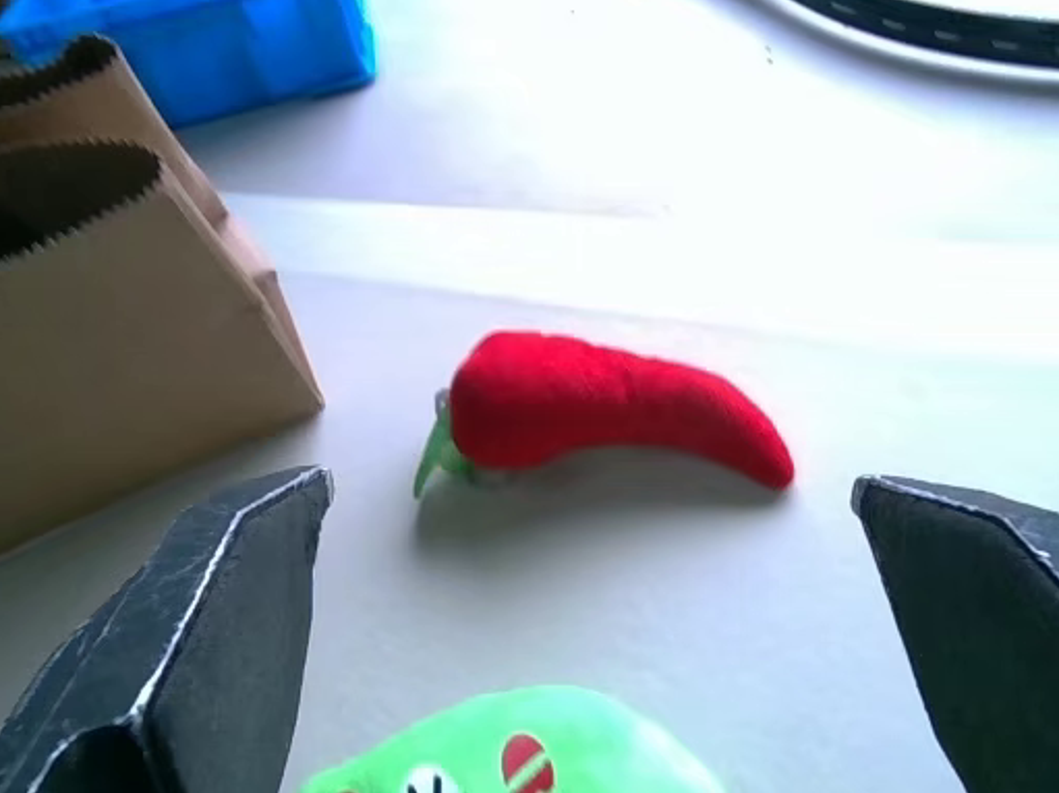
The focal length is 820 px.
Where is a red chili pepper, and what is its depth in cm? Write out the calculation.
Location: (533, 398)
Edges: (441, 414), (760, 408)
Apparent size = sqrt((760 - 441)**2 + (414 - 408)**2) = 319 px
Physical size ~ 7.9 cm
Distance from the camera = focal length * physical size / apparent size = 820 * 7.9 / 319 = 20.3 cm
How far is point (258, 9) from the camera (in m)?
0.378
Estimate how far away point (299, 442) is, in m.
0.243
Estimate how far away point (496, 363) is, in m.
0.202
